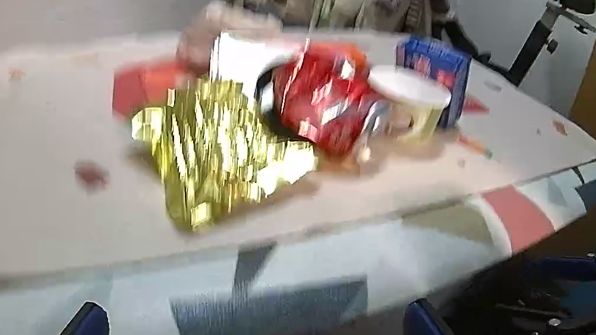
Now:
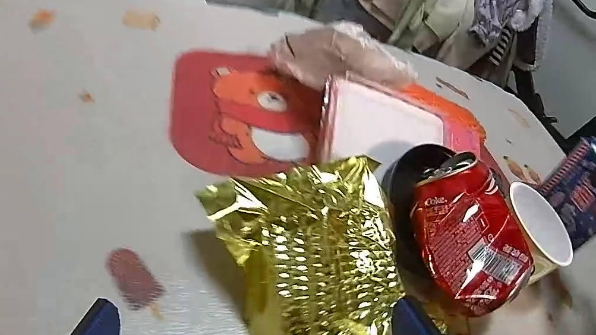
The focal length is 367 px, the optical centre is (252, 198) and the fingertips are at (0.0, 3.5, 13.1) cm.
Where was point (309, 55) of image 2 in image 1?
[200, 36]
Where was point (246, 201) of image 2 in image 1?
[151, 113]
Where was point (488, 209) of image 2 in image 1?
[341, 82]
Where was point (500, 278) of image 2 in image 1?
[353, 117]
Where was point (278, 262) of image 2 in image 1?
[174, 140]
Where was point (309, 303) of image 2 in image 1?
[194, 153]
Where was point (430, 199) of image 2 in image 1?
[278, 82]
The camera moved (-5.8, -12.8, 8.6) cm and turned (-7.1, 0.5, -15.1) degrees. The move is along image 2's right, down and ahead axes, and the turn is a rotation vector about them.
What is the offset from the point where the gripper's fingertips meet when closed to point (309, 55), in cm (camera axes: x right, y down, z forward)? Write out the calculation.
In image 1: (200, 36)
Lens distortion: too large to triangulate
Depth by eye ≈ 29.1 cm
Right of the camera ≈ 4.8 cm
Down from the camera ≈ -12.1 cm
Offset = (right, down, depth) - fingertips = (4.8, -12.1, 29.1) - (0.0, 3.5, 13.1) = (4.8, -15.6, 16.0) cm
Is that point where the fingertips would close? no
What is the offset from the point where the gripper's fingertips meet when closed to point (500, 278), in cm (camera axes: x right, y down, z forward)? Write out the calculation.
In image 1: (353, 117)
Lens distortion: too large to triangulate
Depth by eye ≈ 19.1 cm
Right of the camera ≈ 15.8 cm
Down from the camera ≈ 5.1 cm
Offset = (right, down, depth) - fingertips = (15.8, 5.1, 19.1) - (0.0, 3.5, 13.1) = (15.8, 1.6, 6.0) cm
Is that point where the fingertips would close? no
